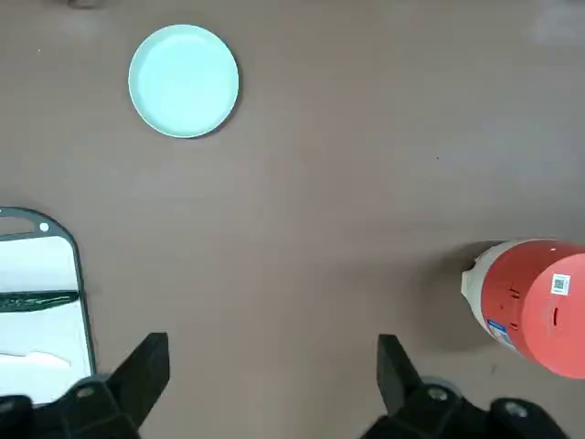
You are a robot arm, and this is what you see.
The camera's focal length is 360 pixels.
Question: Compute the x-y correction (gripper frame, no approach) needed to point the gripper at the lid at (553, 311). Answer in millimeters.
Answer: 332 right, 96 down

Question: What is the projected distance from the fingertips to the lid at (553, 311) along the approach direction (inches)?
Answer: 11

